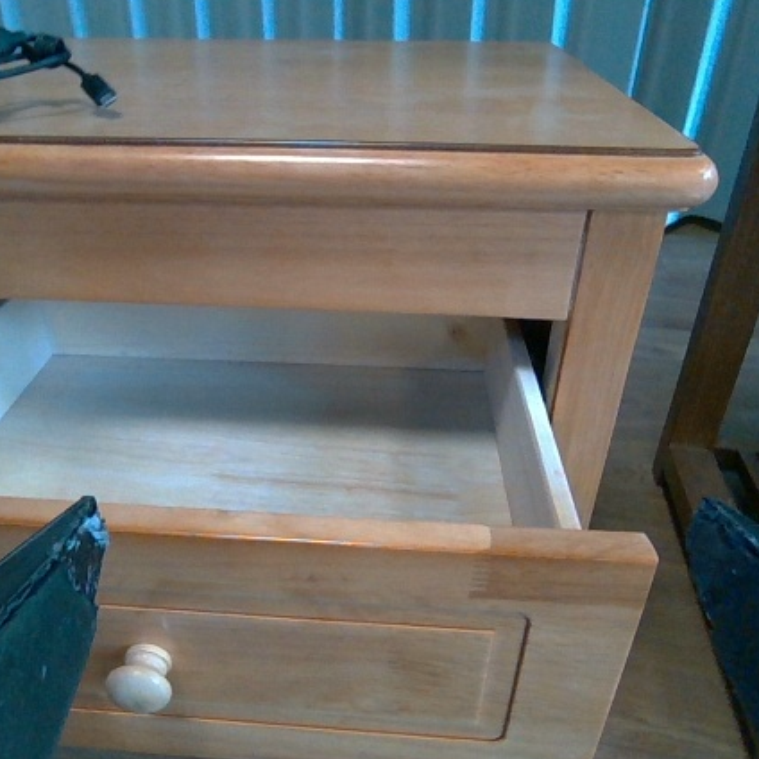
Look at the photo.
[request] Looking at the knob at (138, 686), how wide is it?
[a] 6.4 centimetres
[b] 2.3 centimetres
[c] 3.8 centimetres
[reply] [b] 2.3 centimetres
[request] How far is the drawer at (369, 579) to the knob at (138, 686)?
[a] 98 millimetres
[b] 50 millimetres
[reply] [a] 98 millimetres
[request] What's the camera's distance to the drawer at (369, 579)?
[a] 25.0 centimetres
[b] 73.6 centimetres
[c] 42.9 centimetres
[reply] [a] 25.0 centimetres
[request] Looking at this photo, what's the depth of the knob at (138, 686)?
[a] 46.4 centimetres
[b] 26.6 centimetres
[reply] [b] 26.6 centimetres
